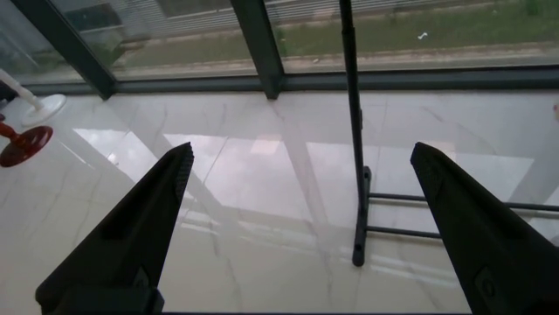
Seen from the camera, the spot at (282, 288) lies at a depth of 100 centimetres.
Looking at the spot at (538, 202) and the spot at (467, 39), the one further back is the spot at (467, 39).
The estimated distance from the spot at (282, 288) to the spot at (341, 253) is 24 centimetres.
